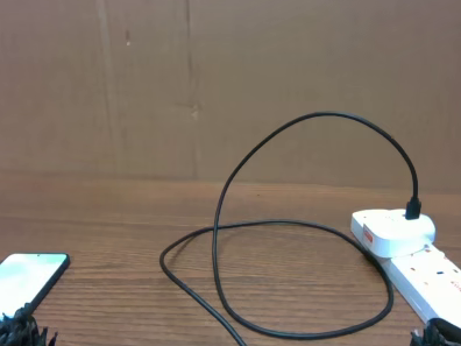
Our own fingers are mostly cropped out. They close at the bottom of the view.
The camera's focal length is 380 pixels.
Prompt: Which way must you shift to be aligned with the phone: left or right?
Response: I'd say left.

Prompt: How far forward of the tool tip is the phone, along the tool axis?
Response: 0.258 m ahead.

